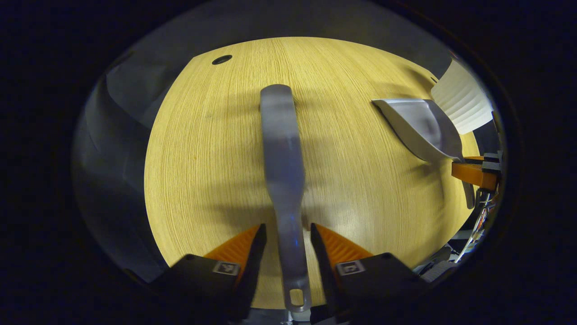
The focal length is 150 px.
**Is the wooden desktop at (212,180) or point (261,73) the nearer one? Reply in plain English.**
It's the wooden desktop at (212,180).

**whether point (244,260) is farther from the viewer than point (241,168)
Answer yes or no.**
No

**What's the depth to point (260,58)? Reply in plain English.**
Close to 24.0 cm.

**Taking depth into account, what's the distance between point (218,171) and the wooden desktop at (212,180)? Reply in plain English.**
Looks like 1.8 cm.

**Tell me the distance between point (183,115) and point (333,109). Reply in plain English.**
Straight line: 26.8 cm.

